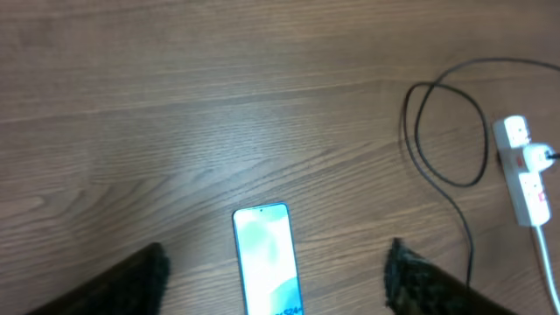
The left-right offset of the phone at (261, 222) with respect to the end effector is 2.6 centimeters to the left.
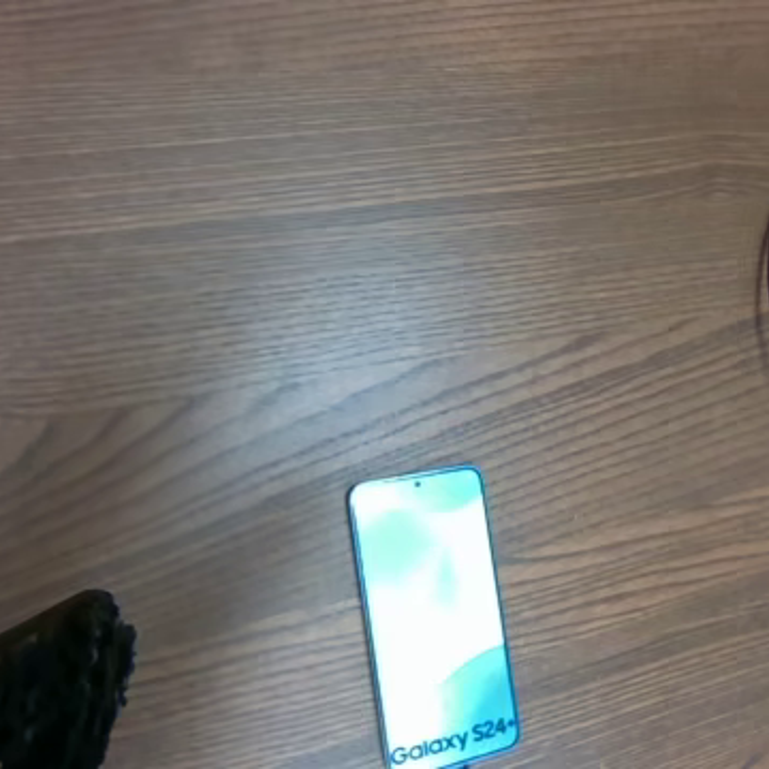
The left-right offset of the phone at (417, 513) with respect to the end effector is 2.6 centimeters to the left.
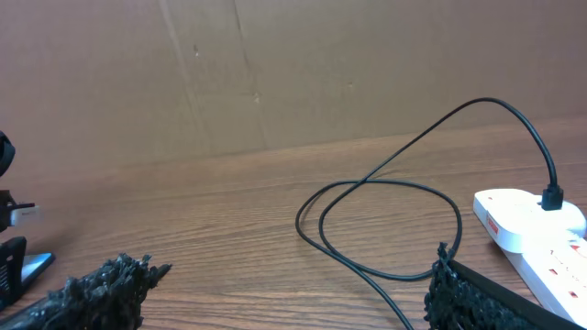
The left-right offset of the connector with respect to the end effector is 23.1 centimeters to the right.
